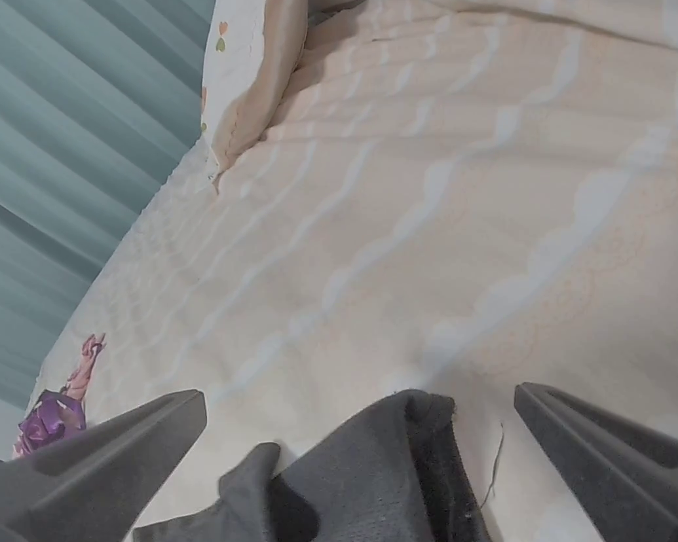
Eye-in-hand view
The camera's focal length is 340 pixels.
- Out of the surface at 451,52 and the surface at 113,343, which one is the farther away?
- the surface at 113,343
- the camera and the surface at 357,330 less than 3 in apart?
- no
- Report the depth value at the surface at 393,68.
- about 11.4 in
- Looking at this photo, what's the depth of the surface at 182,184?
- about 28.3 in
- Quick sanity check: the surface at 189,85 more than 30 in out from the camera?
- yes
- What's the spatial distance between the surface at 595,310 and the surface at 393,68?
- about 11.3 in
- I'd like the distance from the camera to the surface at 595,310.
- about 3.9 in
